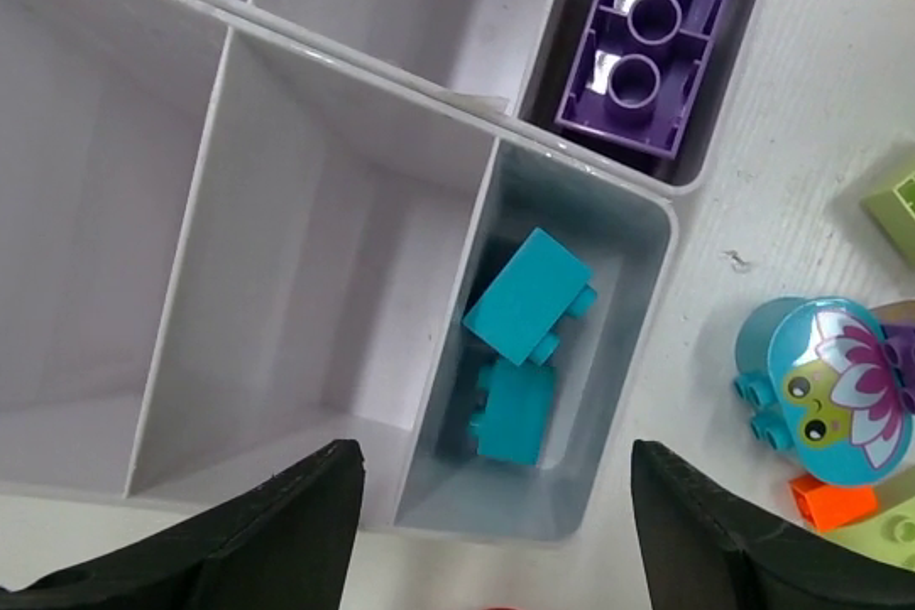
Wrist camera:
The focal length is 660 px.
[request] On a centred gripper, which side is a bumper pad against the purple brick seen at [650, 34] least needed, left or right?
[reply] left
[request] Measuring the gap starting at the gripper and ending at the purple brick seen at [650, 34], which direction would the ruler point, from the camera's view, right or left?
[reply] right
